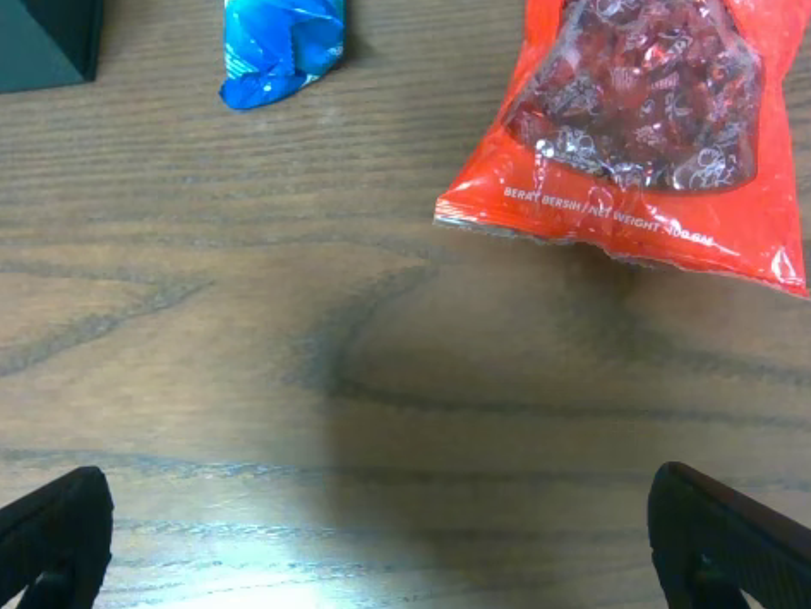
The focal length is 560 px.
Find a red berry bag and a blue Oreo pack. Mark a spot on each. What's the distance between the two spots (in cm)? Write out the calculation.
Red berry bag: at (643, 127), depth ≈ 17.0 cm
Blue Oreo pack: at (280, 42), depth ≈ 19.5 cm
Difference in the image plane ≈ 12.2 cm
Depth difference = 19.5 - 17.0 = 2.5 cm
Distance = √(difference in the image plane² + depth difference²) = √(12.2² + 2.5²) = 12.5 cm
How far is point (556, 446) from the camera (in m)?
0.17
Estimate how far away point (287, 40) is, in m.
0.20
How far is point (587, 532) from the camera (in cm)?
16.4
